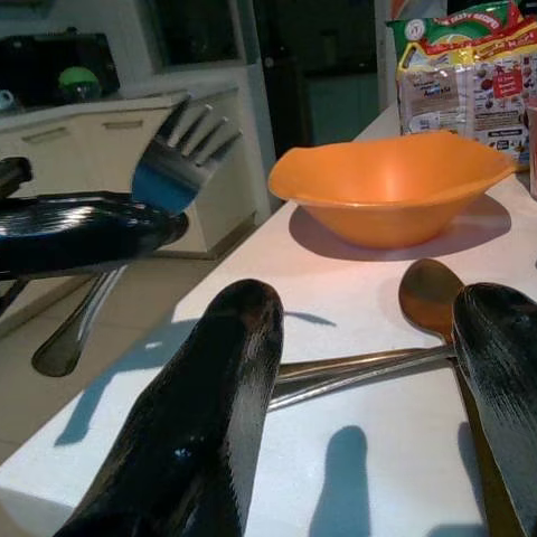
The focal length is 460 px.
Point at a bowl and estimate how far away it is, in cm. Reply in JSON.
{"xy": [375, 173], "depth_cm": 42.1}
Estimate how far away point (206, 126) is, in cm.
18.4
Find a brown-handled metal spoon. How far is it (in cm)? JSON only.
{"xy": [430, 288], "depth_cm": 26.8}
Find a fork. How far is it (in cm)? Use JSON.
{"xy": [348, 371], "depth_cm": 21.8}
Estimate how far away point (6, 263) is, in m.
0.163
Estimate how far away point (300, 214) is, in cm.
43.3
